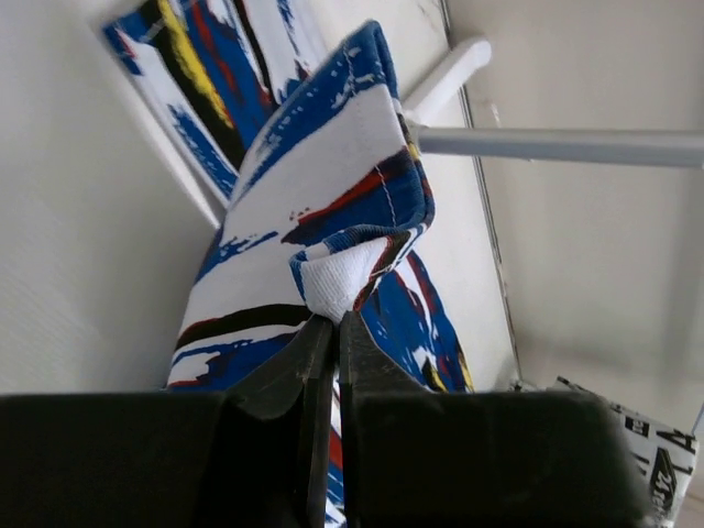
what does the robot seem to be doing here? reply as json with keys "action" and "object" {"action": "holding and moving", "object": "patterned cloth"}
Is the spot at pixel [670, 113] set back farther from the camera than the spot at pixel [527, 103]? No
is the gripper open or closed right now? closed, pinching the fabric
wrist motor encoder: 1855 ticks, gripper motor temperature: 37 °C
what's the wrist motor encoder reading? the wrist motor encoder reads 1855 ticks.
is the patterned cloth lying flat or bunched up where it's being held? bunched up
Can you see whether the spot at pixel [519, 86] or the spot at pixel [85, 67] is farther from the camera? spot at pixel [519, 86]
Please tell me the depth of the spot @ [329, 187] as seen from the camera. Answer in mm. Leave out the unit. 169
